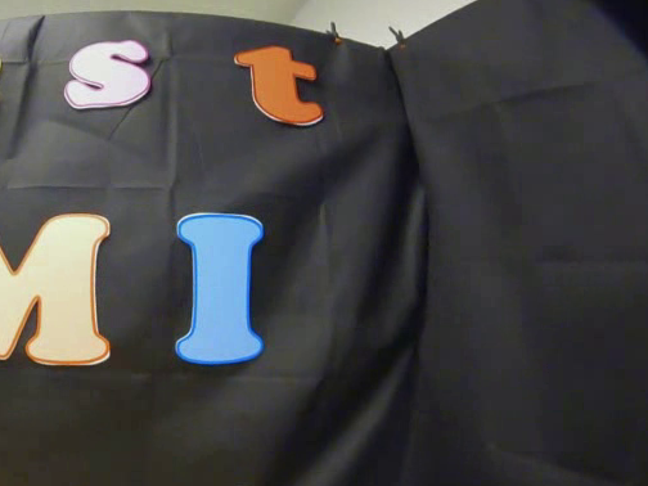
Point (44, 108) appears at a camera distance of 691 millimetres.
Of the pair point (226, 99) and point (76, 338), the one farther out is point (226, 99).
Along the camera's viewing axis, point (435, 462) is 759 millimetres out.
